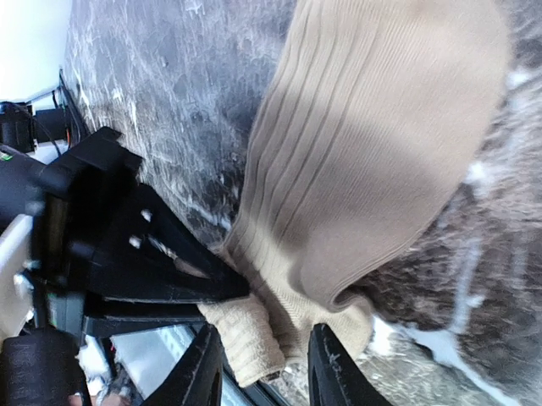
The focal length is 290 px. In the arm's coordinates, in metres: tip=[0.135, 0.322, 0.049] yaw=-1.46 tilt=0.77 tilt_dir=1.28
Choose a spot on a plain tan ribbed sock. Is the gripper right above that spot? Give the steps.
Plain tan ribbed sock: pixel (378, 105)
Spot straight below the gripper: (316, 312)
Offset right in the image ≈ 0.023 m
Offset up in the image ≈ 0.084 m
Image right, in the arm's axes = (cos(yaw), sin(yaw)) = (cos(-1.46), sin(-1.46)) = (0.111, -0.994)
Image up, in the arm's axes = (-sin(yaw), cos(yaw)) = (0.994, 0.111)
Move = offset right × image right + offset up × image up = 0.023 × (0.111, -0.994) + 0.084 × (0.994, 0.111) = (0.086, -0.014) m
Goal = tip + move = (0.135, 0.322) + (0.086, -0.014) = (0.221, 0.308) m
Distance to move = √(0.086² + (-0.014)²) = 0.087 m
Lined up (within 0.02 m)? 0.087 ≥ 0.02, so no
